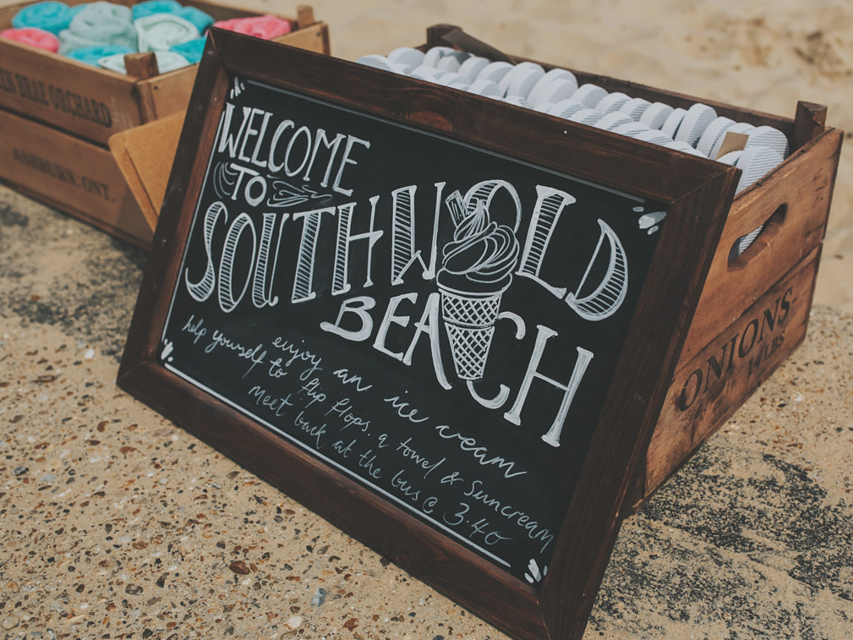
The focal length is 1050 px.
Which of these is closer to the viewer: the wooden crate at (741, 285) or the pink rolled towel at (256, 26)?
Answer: Pretty sure it's the wooden crate.
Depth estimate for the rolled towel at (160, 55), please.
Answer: That's 1.185 metres.
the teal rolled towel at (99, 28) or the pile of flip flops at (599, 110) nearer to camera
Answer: the pile of flip flops
